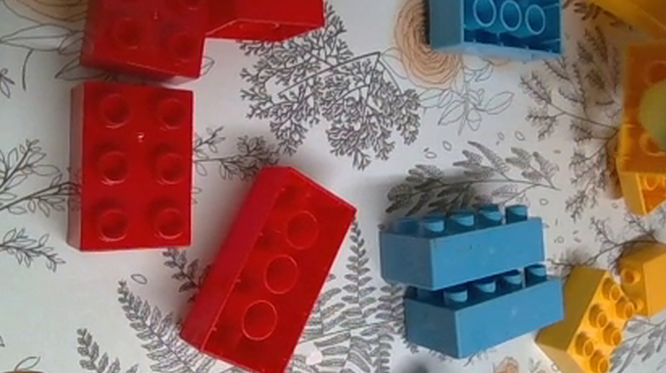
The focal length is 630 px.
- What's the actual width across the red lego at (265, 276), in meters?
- About 0.035 meters.
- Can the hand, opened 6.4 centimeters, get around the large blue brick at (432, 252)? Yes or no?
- Yes.
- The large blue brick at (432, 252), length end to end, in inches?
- About 2.8 inches.
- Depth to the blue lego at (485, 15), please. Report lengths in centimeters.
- About 26.6 centimeters.
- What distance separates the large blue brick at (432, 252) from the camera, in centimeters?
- About 23.1 centimeters.
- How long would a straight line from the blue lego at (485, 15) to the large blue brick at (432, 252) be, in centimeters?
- About 10.5 centimeters.
